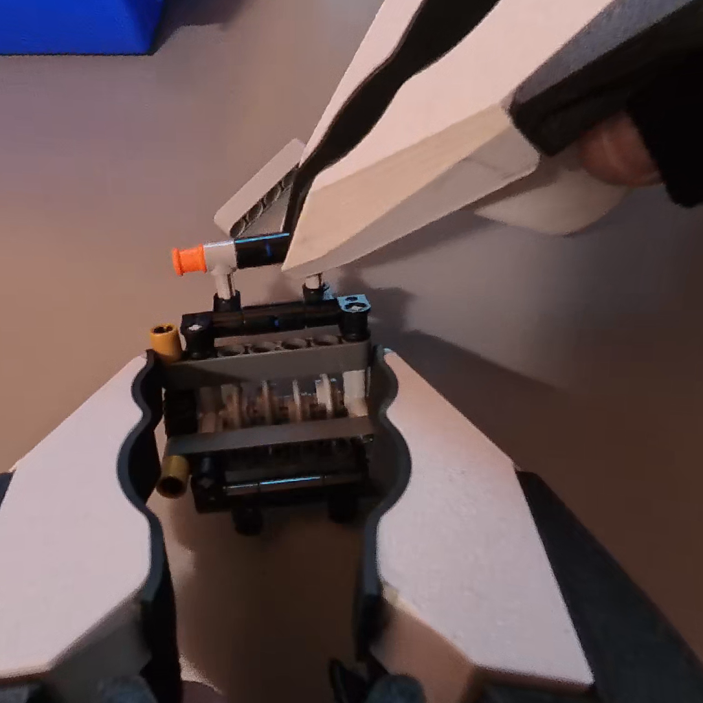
Q: Is the point at (654, 515) nearer the camera than the point at (491, 227) is?
Options: No | Yes
A: Yes
Q: Depth of the point at (168, 250) from the viewer?
Options: 25.5 cm | 17.5 cm | 37.3 cm | 12.0 cm
A: 17.5 cm
Q: Which is at less depth: the point at (61, 618) or the point at (147, 309)?
Options: the point at (61, 618) | the point at (147, 309)
A: the point at (61, 618)
Q: how far away is the point at (61, 618) from the point at (654, 515)
Options: 13.7 cm | 6.8 cm
A: 13.7 cm
Q: Please report the distance between the lens and the point at (503, 366).
Options: 15.5 cm | 9.7 cm
A: 15.5 cm
Q: depth from camera for the point at (111, 551)
Options: 48.8 cm | 13.1 cm | 25.3 cm | 6.8 cm
A: 6.8 cm
Q: How far is the point at (503, 366) away from the point at (168, 250)?
Options: 2.7 cm | 5.5 cm | 11.3 cm | 1.3 cm
A: 11.3 cm
